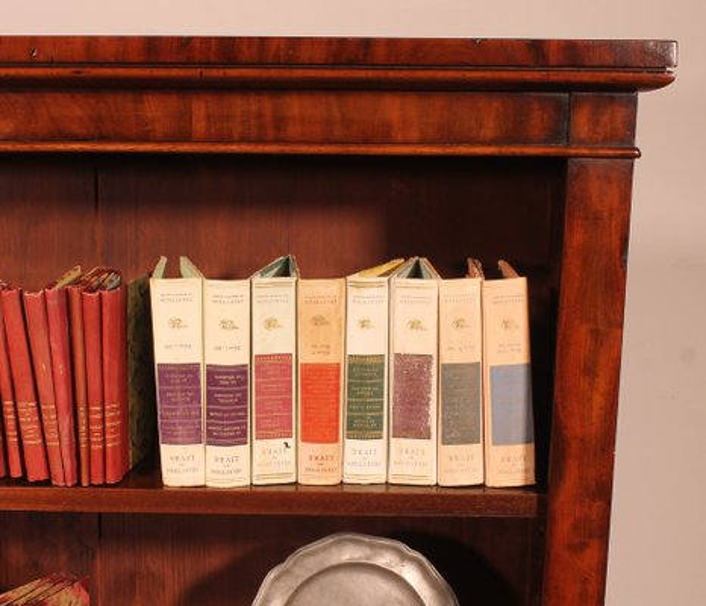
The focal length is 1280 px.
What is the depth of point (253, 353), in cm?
126.9
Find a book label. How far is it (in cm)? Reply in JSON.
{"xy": [273, 396], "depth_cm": 127.5}
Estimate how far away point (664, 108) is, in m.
1.513
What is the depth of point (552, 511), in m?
1.234
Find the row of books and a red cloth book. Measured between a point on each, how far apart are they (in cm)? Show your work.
Row of books: at (344, 376), depth ≈ 127.8 cm
Red cloth book: at (81, 365), depth ≈ 125.7 cm
Difference across the image ≈ 26.0 cm
Depth difference = 127.8 − 125.7 = 2.1 cm
Total distance = √(difference across the image² + depth difference²) = √(26.0² + 2.1²) = 26.1 cm
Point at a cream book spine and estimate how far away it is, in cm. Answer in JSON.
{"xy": [178, 376], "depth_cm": 126.5}
